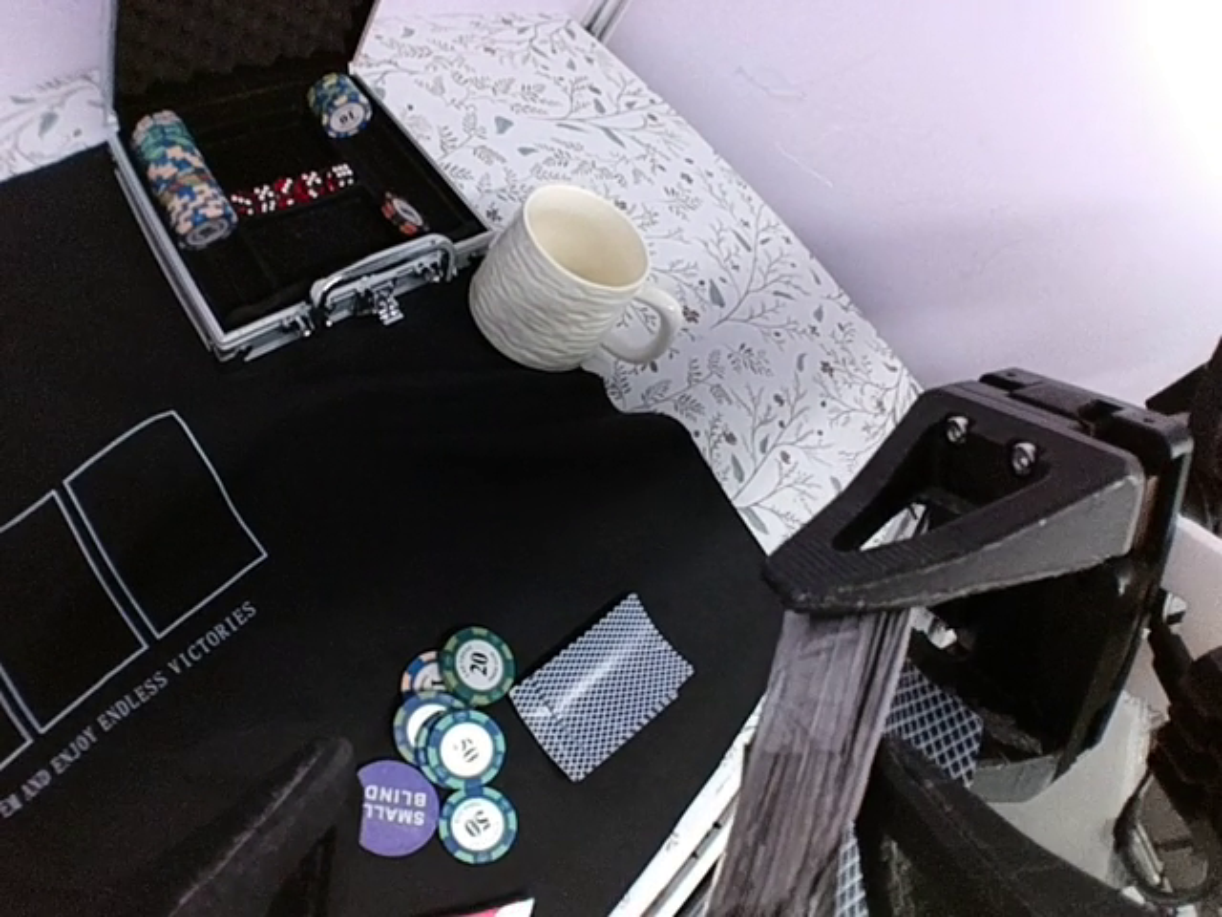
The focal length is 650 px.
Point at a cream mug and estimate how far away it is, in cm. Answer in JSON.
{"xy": [562, 276], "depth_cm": 35.9}
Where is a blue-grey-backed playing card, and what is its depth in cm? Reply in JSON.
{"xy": [617, 677], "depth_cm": 35.1}
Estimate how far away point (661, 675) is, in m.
0.360
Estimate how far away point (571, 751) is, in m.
0.315
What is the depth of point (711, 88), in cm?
74.1
